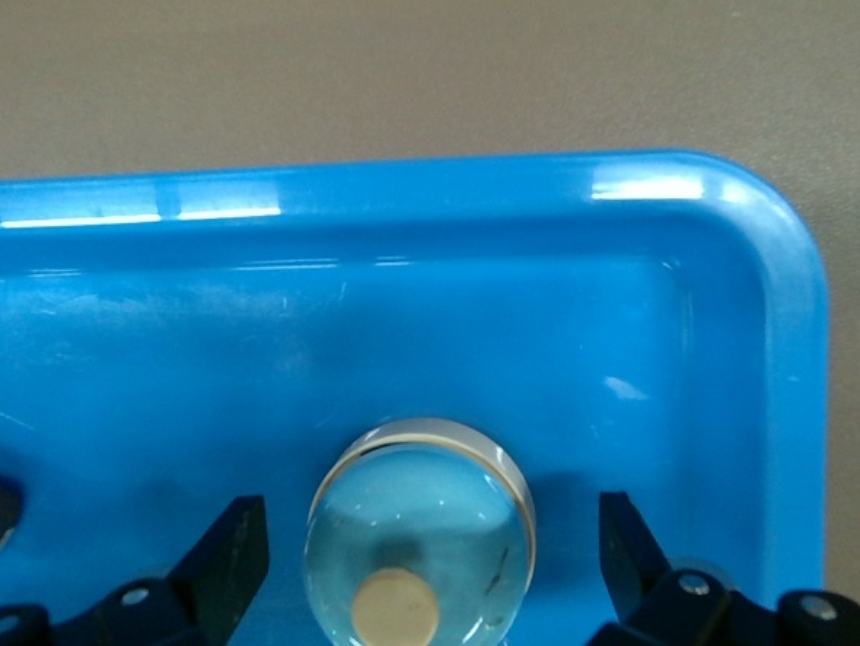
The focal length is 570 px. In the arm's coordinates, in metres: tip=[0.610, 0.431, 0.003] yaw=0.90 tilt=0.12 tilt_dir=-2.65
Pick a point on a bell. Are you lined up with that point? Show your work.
Bell: pixel (420, 535)
Where the gripper would land: (432, 503)
Gap right in the picture ≈ 0.001 m
Gap up in the picture ≈ 0.005 m, after correcting for the viewing angle (in raw pixels, the point is below the landing spot)
Picture right, in the arm's axes = (cos(yaw), sin(yaw)) = (cos(0.90), sin(0.90)) = (0.622, 0.783)
Picture up, in the arm's axes = (-sin(yaw), cos(yaw)) = (-0.783, 0.622)
Move = gap right * picture right + gap up * picture up = 0.001 * (0.622, 0.783) + 0.005 * (-0.783, 0.622) = (-0.003, 0.004) m
Goal = tip + move = (0.610, 0.431) + (-0.003, 0.004) = (0.607, 0.435) m
Length of the move = sqrt((-0.003)^2 + 0.004^2) = 0.005 m
Lined up (within 0.02 m)? 0.005 < 0.02, so yes
